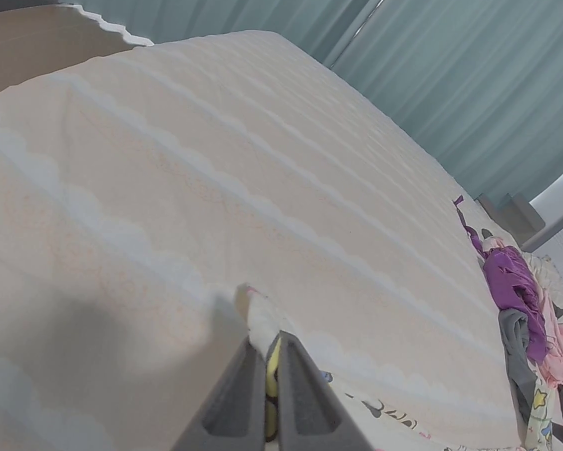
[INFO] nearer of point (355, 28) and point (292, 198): Point (292, 198)
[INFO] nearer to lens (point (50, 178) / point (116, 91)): Point (50, 178)
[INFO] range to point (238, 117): 23.4 cm
